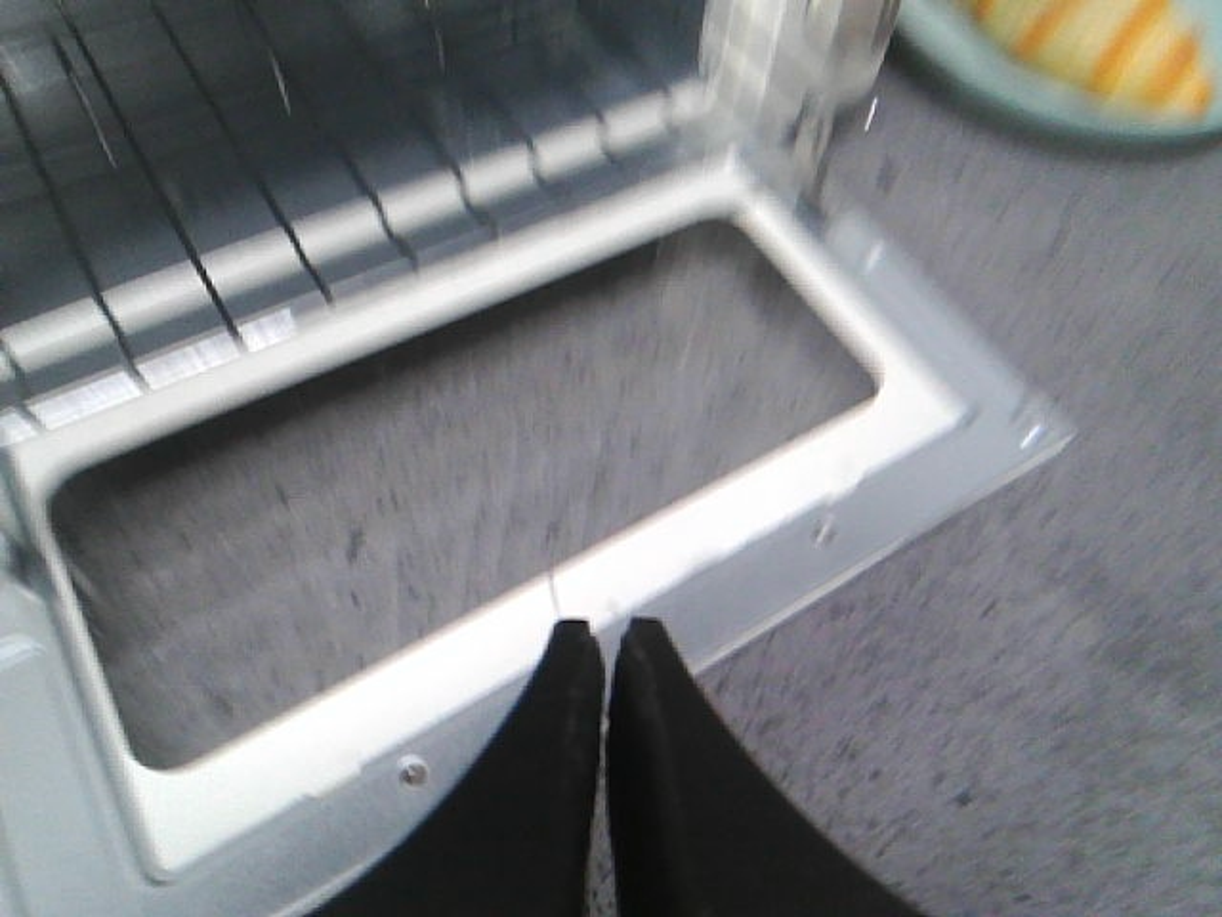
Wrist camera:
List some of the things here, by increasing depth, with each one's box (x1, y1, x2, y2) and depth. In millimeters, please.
1. yellow striped food item: [959, 0, 1214, 118]; 402 mm
2. light green plate: [897, 0, 1222, 141]; 424 mm

